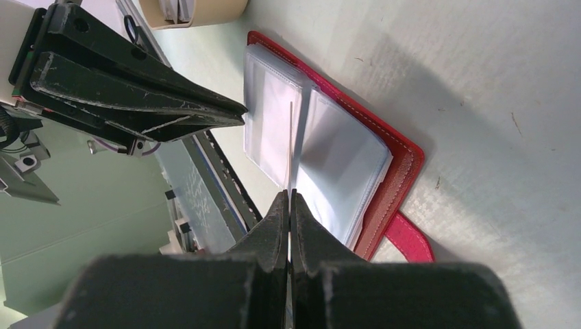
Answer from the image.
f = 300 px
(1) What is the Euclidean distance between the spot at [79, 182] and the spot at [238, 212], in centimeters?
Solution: 130.0 centimeters.
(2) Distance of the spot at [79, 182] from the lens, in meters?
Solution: 1.340 meters.
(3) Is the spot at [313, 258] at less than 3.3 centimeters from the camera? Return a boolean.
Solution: False
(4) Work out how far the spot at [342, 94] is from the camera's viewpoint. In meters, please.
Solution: 0.160 meters.
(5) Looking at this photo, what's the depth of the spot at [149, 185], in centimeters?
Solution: 157.4 centimeters.
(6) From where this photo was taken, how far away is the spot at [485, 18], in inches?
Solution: 3.8 inches.
